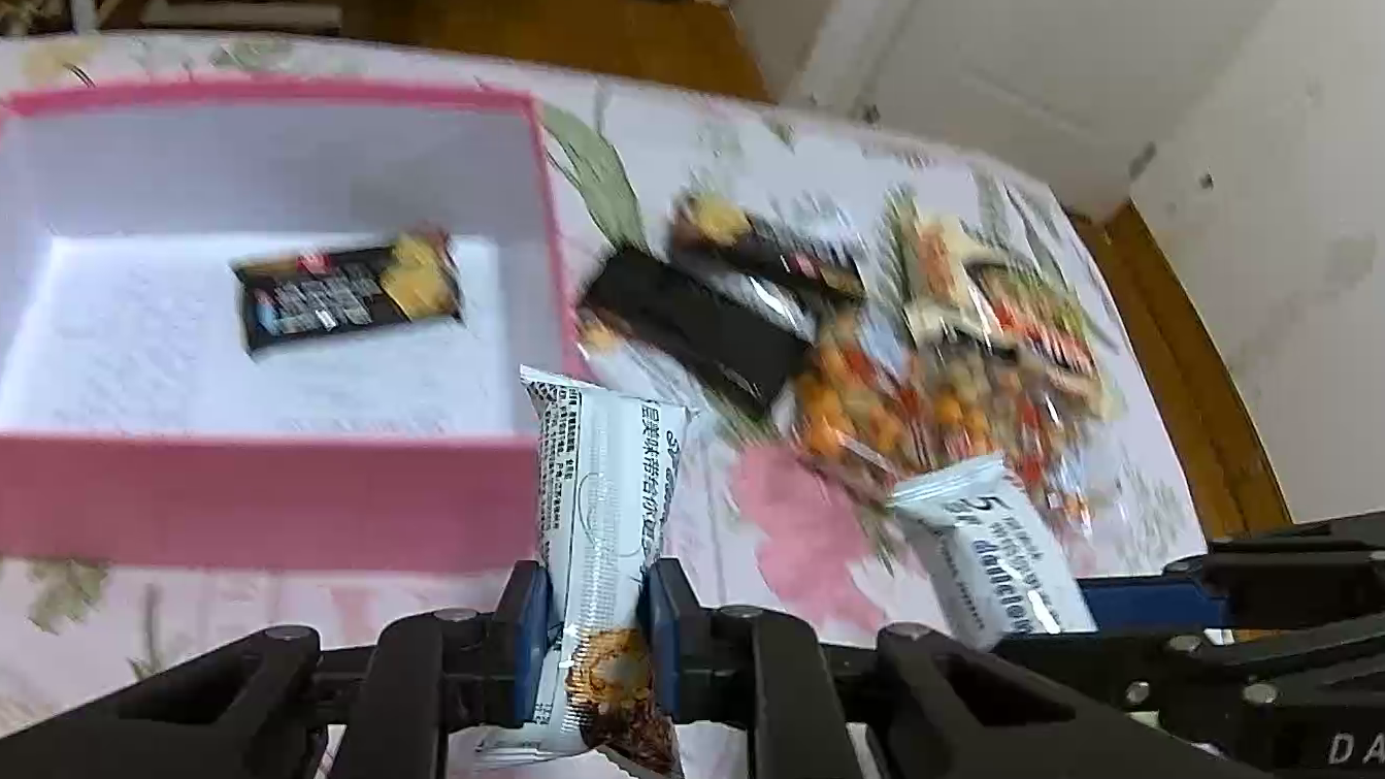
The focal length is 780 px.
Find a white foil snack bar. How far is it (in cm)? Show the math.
Position in the image: (612, 448)
Endpoints: (580, 753), (619, 394)
Size in the image = √((619 − 580)² + (753 − 394)²) = 361 px
Physical size ≈ 7.8 cm
Distance from the camera = focal length × physical size ÷ size in the image = 780 × 7.8 ÷ 361 = 16.9 cm
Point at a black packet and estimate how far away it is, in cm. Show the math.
Position in the image: (721, 341)
Endpoints: (600, 269), (788, 382)
Size in the image = √((788 − 600)² + (382 − 269)²) = 219 px
Physical size ≈ 12.3 cm
Distance from the camera = focal length × physical size ÷ size in the image = 780 × 12.3 ÷ 219 = 43.8 cm
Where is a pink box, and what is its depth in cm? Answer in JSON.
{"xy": [62, 392], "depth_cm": 32.5}
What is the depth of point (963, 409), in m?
0.419
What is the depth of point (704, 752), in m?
0.305
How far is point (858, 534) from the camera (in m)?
0.384
